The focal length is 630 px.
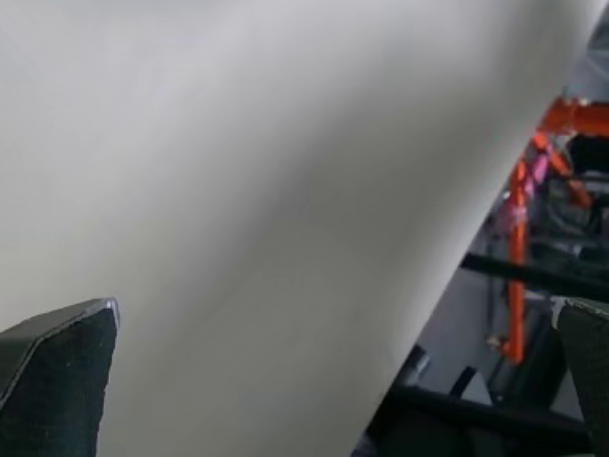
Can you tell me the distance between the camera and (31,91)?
0.135 m

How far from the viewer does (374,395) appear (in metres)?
0.276

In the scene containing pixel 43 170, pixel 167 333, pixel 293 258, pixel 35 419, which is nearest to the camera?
pixel 35 419

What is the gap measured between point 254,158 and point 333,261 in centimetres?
5.8

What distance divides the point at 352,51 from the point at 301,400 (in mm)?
126

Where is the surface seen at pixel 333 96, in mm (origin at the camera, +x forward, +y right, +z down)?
(216, 9, -44)

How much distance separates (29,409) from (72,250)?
87 millimetres

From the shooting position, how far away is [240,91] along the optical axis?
18.3cm

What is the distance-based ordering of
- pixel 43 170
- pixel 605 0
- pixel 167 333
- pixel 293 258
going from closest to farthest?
1. pixel 43 170
2. pixel 167 333
3. pixel 293 258
4. pixel 605 0

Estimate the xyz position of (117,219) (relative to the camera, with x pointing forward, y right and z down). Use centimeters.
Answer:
(15.8, -4.7, -0.2)

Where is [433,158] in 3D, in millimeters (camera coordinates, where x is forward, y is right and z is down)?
(277, 56, -30)

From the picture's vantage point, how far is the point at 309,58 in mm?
203

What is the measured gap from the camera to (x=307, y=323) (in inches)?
8.93

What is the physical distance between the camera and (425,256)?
0.287 metres

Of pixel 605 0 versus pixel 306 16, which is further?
pixel 605 0

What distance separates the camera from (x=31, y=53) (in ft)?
0.439

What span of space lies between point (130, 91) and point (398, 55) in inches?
4.76

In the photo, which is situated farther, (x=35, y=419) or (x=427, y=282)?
(x=427, y=282)

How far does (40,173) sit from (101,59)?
0.099 feet

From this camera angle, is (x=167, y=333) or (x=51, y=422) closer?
(x=51, y=422)

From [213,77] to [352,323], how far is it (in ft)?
0.387

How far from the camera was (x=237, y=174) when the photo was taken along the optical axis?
0.187 metres

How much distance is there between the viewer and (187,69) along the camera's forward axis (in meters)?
0.166
